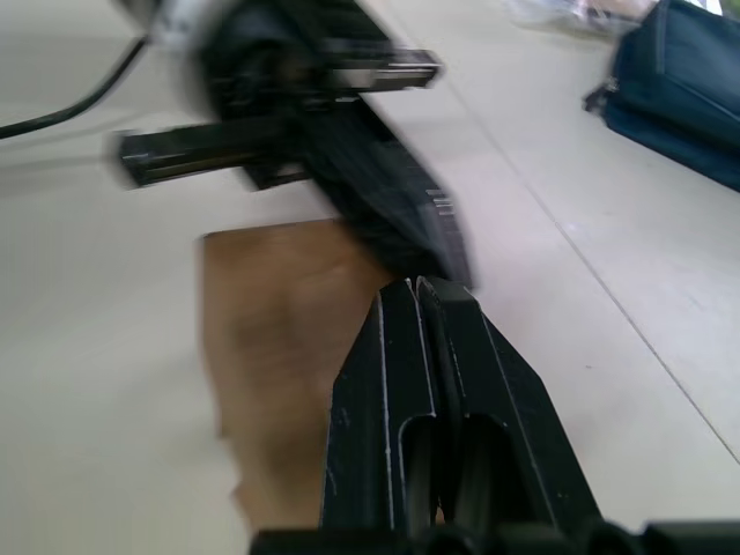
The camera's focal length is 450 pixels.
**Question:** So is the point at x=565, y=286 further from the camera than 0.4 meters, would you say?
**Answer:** Nope

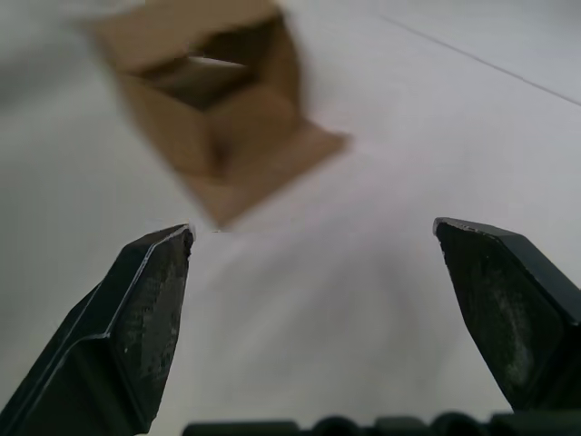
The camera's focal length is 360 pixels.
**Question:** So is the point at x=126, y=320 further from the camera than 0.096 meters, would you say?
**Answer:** Nope

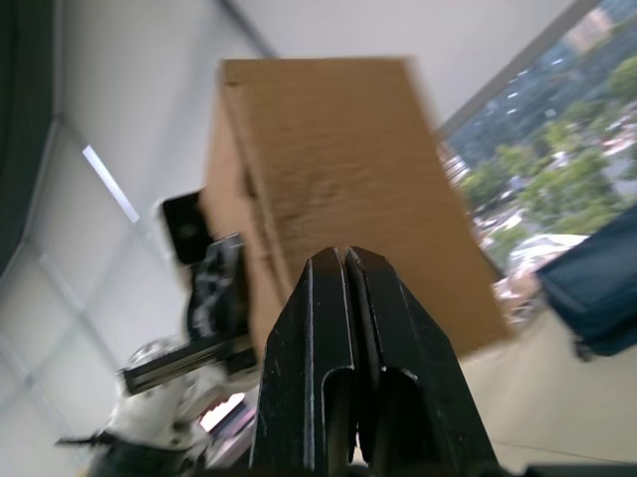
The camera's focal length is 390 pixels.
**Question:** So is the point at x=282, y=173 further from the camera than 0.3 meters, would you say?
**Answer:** Nope

